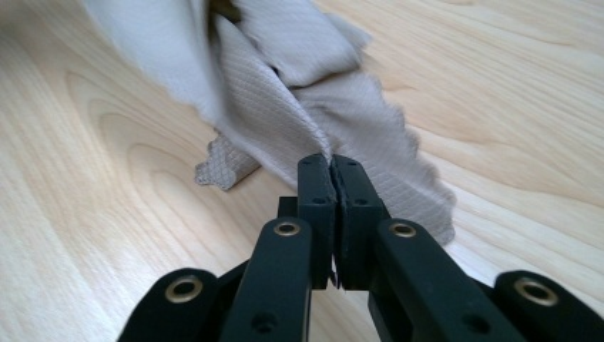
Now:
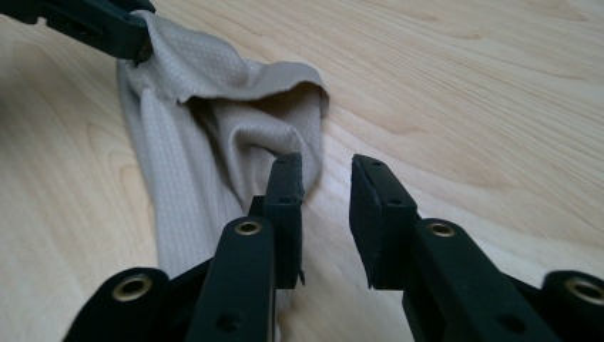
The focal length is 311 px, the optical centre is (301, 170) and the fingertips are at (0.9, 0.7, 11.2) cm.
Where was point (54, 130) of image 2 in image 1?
[32, 78]
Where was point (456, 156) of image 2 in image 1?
[445, 113]
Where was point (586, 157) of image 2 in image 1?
[572, 118]
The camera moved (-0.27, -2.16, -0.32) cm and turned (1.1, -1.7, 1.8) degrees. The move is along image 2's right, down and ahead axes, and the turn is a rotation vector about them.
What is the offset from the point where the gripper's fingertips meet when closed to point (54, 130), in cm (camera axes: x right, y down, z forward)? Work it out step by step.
In image 1: (32, 78)
Lens distortion: small
Without the rotation = (32, 78) rotated by (-1.1, 1.7, -1.8) degrees = (46, 95)
Disparity in y = 95 - 130 = -35 px
Pixels from centre = 95 - 170 = -75 px
Depth = (focal length · move down - pixels from centre · move ahead) / disparity = (311 · (-2.16) - (-75) · (-0.32)) / (-35) = (-671.76 - 24) / (-35) = -695.76 / (-35) = 19.9 cm
Right of the camera ≈ -16.0 cm
Down from the camera ≈ -2.6 cm
From the fingertips = (right, down, depth) - fingertips = (-16.0, -2.6, 19.9) - (0.9, 0.7, 11.2) = (-16.9, -3.3, 8.7) cm
Between the fingers? no
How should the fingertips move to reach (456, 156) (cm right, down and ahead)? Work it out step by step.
In image 1: (445, 113)
Lens distortion: small
Without the rotation = (445, 113) rotated by (-1.1, 1.7, -1.8) degrees = (454, 114)
Disparity in y = 114 - 156 = -42 px
Pixels from centre = 114 - 170 = -56 px
Depth = (focal length · move down - pixels from centre · move ahead) / disparity = (311 · (-2.16) - (-56) · (-0.32)) / (-42) = (-671.76 - 17.92) / (-42) = -689.68 / (-42) = 16.4 cm
Right of the camera = (x - centre x) · depth / focal length = (456 - 301) · 16.4 / 311 = 8.2 cm
Down from the camera = (y - centre y) · depth / focal length = (156 - 170) · 16.4 / 311 = -0.7 cm
From the fingertips = (right, down, depth) - fingertips = (8.2, -0.7, 16.4) - (0.9, 0.7, 11.2) = (7.3, -1.4, 5.2) cm
Between the fingers? no
